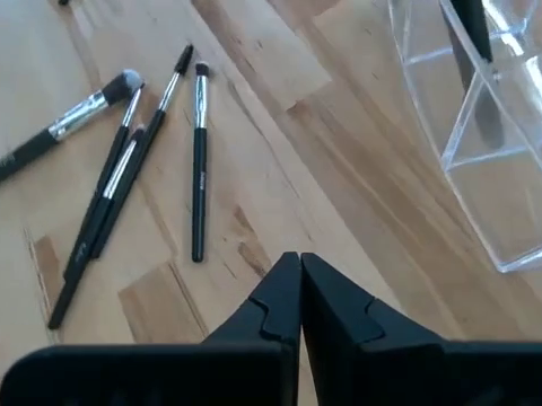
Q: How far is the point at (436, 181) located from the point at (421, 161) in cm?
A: 1.3 centimeters
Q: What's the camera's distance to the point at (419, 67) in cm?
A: 21.2 centimeters
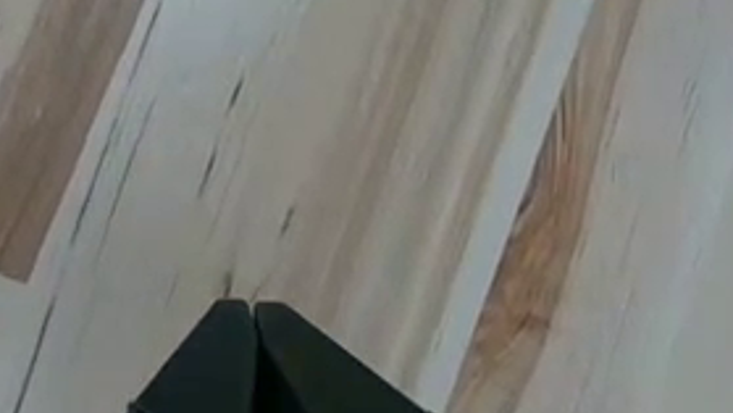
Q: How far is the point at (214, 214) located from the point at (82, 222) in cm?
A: 2.6 centimeters
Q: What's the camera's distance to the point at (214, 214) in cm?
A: 16.4 centimeters
